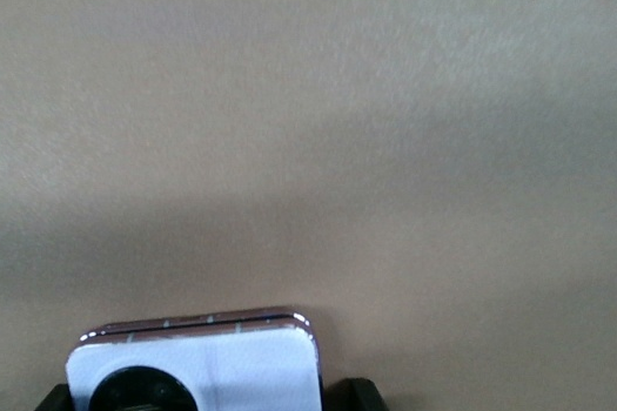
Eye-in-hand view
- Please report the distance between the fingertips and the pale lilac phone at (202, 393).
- I estimate 0.038 metres.
